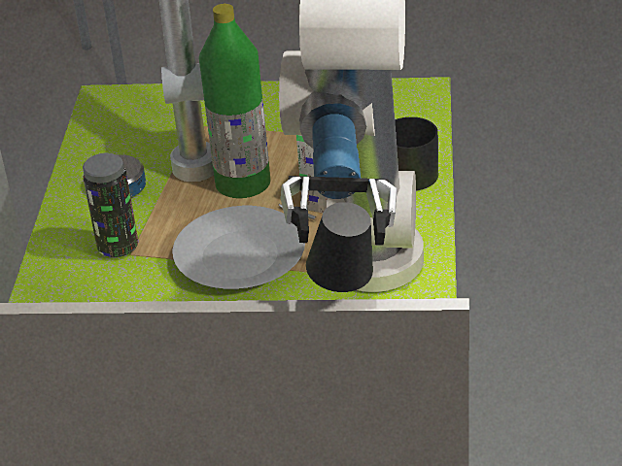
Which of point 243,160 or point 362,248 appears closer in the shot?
point 362,248

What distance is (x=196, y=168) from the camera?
90.39 inches

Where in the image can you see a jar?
(110, 205)

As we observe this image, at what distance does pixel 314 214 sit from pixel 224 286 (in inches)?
8.87

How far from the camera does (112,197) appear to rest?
210.5 centimetres

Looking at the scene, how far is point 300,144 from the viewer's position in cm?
216.4

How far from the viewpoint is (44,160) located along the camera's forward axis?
3870 mm

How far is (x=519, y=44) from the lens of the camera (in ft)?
13.706

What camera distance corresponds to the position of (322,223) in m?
1.659

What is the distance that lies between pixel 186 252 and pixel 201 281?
0.078m

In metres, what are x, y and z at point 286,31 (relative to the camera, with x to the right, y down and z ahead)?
(-0.073, -0.595, 4.317)

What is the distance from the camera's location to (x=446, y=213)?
7.267 feet

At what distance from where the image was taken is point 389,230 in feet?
6.637

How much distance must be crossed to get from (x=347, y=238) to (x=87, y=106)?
0.994 metres

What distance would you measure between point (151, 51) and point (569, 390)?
179.0cm

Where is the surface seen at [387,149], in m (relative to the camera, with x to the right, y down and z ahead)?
(0.100, -0.110, 1.916)

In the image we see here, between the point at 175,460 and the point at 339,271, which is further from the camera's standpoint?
the point at 175,460

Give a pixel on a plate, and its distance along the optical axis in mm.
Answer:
[237, 248], 2171 mm

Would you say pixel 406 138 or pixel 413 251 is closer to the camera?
pixel 413 251
